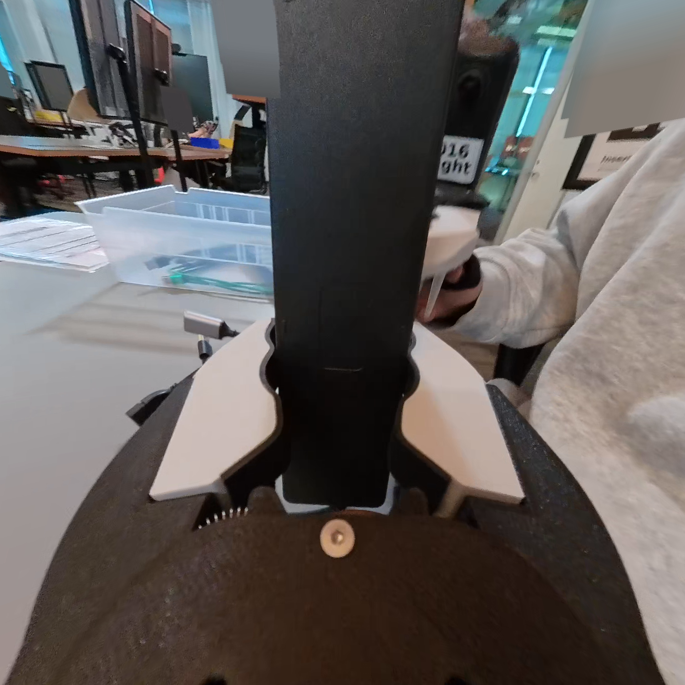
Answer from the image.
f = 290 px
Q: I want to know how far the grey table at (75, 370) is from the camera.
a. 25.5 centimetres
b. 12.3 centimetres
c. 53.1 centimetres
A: a
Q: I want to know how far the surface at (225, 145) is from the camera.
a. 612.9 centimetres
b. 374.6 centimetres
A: b
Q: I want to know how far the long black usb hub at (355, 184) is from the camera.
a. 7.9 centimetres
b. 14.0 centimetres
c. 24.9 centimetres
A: a
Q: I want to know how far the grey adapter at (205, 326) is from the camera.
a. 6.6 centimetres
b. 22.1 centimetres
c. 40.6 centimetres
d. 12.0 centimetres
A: b
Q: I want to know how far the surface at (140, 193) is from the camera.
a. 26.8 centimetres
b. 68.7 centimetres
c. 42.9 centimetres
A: c
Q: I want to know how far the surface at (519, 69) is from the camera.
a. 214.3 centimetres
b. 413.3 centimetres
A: b
